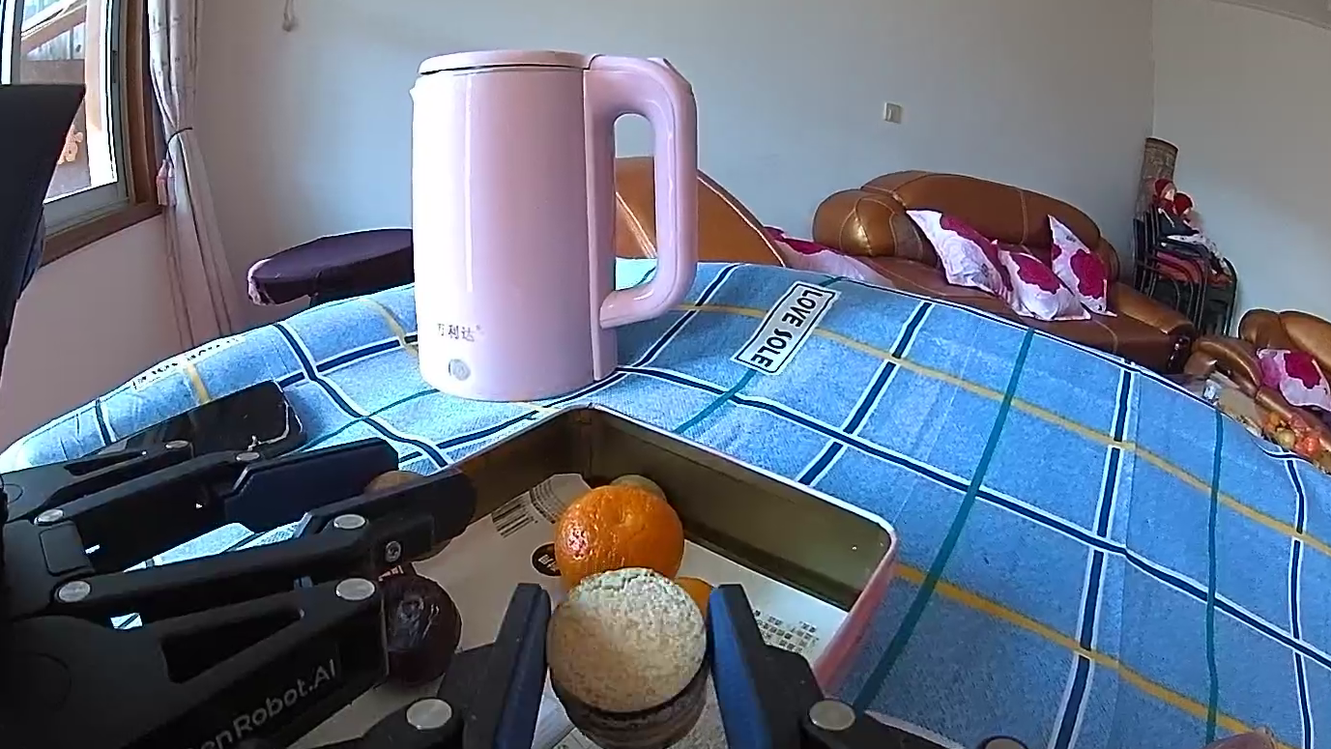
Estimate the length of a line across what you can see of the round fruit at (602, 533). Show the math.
Physical size ≈ 4.5 cm
Edges: (554, 539), (680, 526)
Size in pixels = sqrt((680 - 554)^2 + (539 - 526)^2) = 127 px
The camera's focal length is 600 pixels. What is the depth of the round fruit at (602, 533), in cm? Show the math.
Depth = focal length * physical size / size in pixels = 600 * 4.5 / 127 = 21.3 cm
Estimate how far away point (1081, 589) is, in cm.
20.5
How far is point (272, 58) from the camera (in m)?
1.546
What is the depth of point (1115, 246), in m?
2.749
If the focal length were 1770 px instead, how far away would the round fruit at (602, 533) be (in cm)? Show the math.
Depth = focal length * physical size / size in pixels = 1770 * 4.5 / 127 = 62.7 cm
